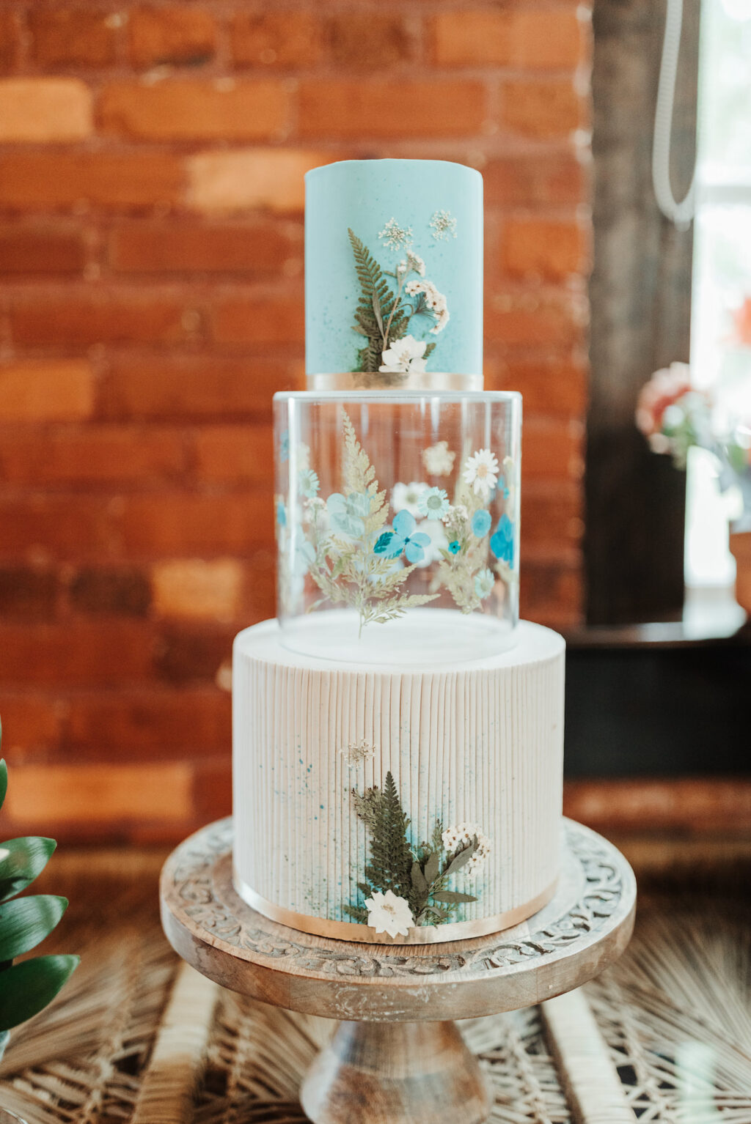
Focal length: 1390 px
Q: Determine whether the three tier wedding cake is narrower than 20 inches.
A: yes
Q: Would you mind estimating how wide the white bottom cake tier at (x=397, y=788) is?
A: about 7.9 inches
Q: how long is the thing, the three tier wedding cake
A: about 19.1 inches
Q: Please determine how far apart the three tier wedding cake at (x=396, y=598) and the white bottom cake tier at (x=397, y=788) are.
A: about 4.6 inches
Q: distance from camera to the white bottom cake tier at (x=397, y=788)?
A: about 32.8 inches
